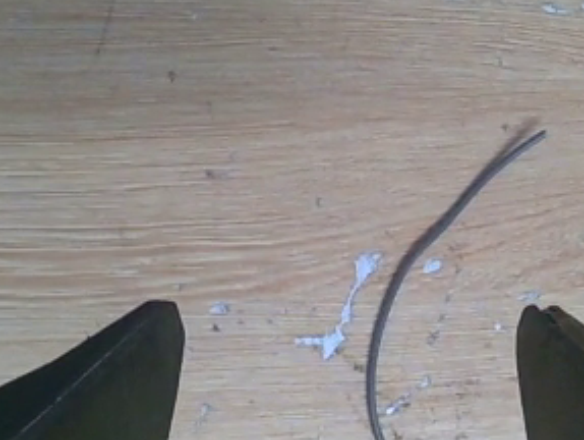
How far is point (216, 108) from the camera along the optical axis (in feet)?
0.862

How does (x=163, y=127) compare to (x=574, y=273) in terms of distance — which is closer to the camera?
(x=163, y=127)

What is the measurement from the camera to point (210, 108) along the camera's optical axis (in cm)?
26.2

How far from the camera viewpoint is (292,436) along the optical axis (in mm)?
272

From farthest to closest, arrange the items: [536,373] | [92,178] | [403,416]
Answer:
[403,416] → [92,178] → [536,373]

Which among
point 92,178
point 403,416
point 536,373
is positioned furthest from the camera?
point 403,416

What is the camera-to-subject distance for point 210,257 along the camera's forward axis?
0.264 metres

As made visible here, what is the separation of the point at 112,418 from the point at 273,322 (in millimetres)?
161

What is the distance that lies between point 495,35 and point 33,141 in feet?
0.522

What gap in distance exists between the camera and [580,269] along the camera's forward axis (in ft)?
0.944

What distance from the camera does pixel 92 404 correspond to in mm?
102

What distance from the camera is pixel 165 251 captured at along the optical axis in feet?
0.859

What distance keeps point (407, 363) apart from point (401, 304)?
0.070 feet

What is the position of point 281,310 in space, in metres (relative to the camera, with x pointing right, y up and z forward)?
(-0.003, -0.031, 0.269)

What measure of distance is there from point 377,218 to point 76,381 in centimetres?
18.1

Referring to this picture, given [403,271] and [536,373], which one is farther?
[403,271]

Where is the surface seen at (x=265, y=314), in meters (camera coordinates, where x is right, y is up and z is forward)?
(-0.009, -0.032, 0.269)

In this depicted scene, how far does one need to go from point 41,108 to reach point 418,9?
0.421 feet

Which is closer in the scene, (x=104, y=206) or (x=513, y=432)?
(x=104, y=206)

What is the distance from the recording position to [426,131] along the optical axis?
0.275 meters

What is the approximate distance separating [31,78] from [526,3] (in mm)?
169

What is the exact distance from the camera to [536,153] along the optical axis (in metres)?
0.282

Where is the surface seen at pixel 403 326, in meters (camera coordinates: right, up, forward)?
(0.039, -0.037, 0.277)
